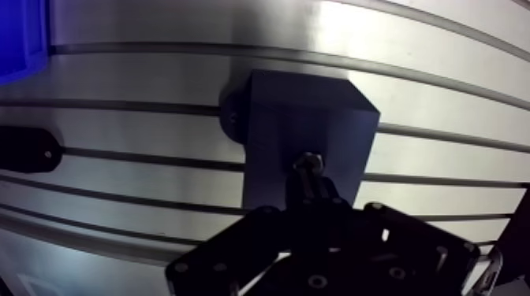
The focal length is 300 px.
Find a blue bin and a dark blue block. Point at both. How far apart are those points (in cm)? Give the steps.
Blue bin: at (23, 12), depth ≈ 16.0 cm
Dark blue block: at (313, 116), depth ≈ 16.3 cm
Difference in the image plane ≈ 22.2 cm
Depth difference = 16.3 − 16.0 = 0.3 cm
Distance = √(difference in the image plane² + depth difference²) = √(22.2² + 0.3²) = 22.2 cm
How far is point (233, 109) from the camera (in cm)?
23.1
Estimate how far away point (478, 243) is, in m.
0.321
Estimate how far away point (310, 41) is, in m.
0.209
